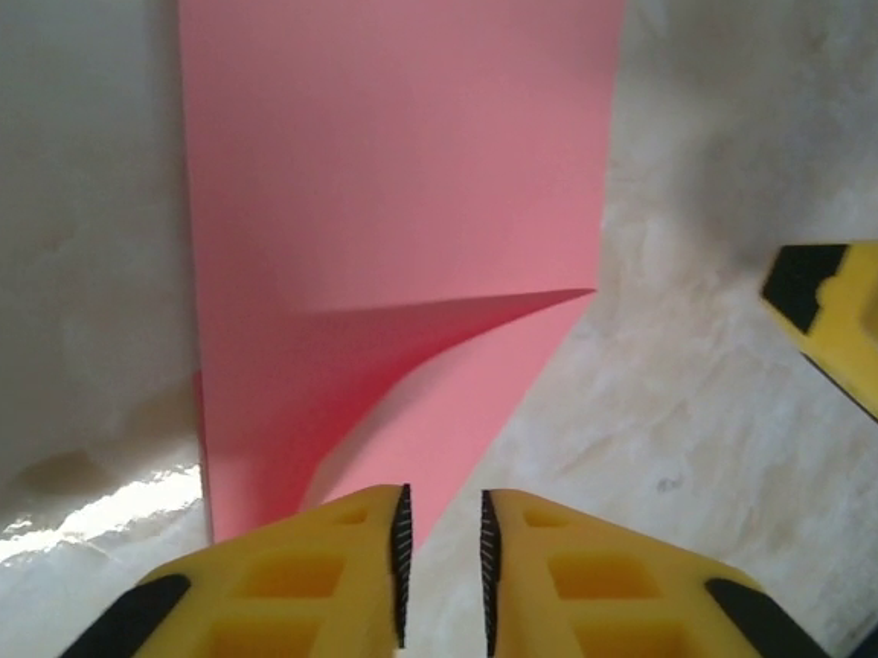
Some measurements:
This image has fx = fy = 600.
sideways offset the paper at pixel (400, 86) vs gripper
Measure in meters. -> left: 0.009
How far does the camera sit from the paper (meters)? -> 0.111
